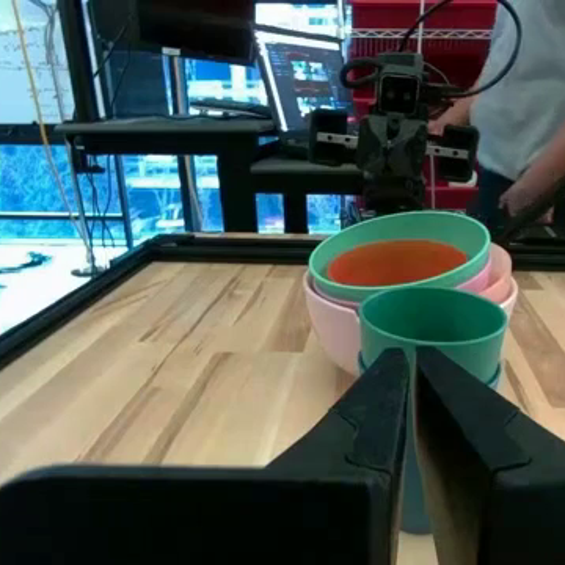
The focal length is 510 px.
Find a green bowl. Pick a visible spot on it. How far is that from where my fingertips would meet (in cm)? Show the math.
Where the fingertips would meet: at (404, 377), depth: about 11.0 cm
Green bowl: at (449, 228), depth: about 46.3 cm
Ahead = object depth - fingertip depth = 46.3 - 11.0 = 35.3 cm
Right of the fingertips: about 7.4 cm
Down from the fingertips: about -7.4 cm
Total distance = sqrt(ahead^2 + right^2 + down^2) = sqrt(35.3^2 + 7.4^2 + (-7.4)^2) = 36.8 cm
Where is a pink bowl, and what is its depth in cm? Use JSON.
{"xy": [501, 273], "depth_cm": 41.4}
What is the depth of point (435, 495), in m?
0.08
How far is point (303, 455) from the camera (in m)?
0.06
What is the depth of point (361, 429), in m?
0.07
